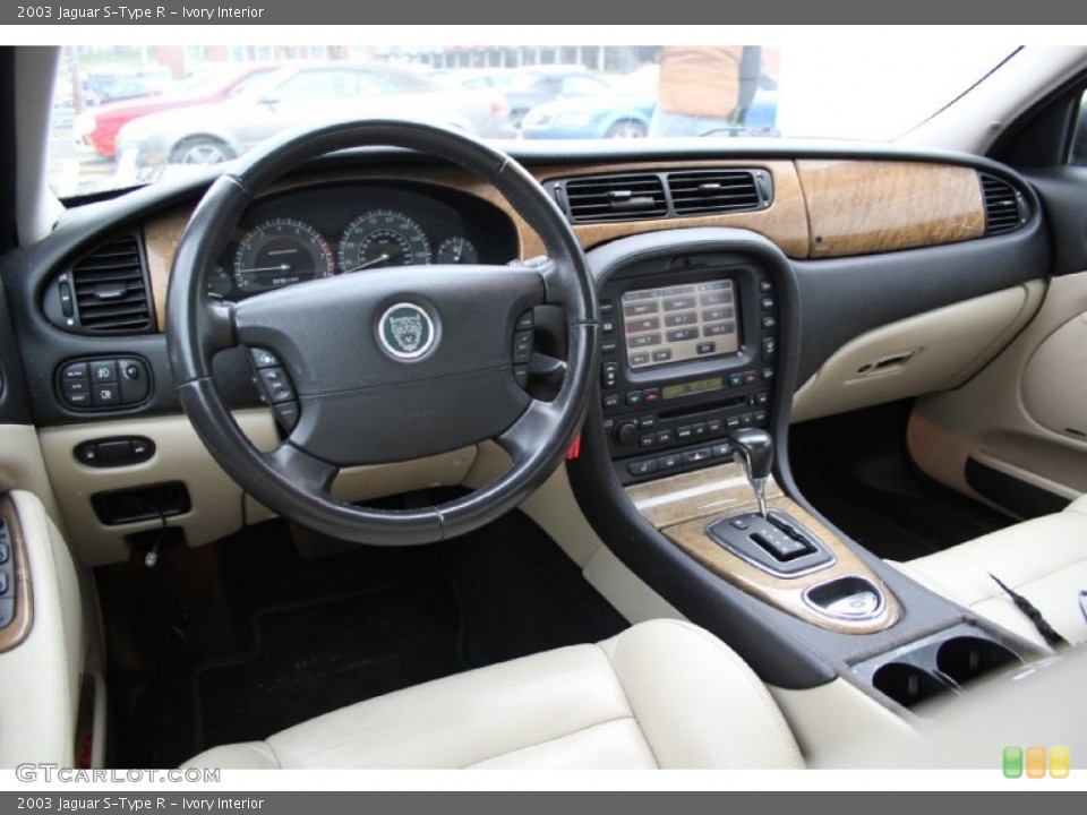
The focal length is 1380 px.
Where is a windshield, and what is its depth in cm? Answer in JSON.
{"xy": [478, 96], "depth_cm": 184.7}
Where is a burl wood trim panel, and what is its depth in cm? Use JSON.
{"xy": [529, 242], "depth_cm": 159.4}
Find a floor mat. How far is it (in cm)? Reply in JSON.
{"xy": [330, 659], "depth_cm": 187.4}
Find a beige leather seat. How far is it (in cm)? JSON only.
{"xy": [553, 715], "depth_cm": 136.8}
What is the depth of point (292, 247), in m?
1.54
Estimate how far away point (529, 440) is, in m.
1.41
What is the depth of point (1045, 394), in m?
2.06
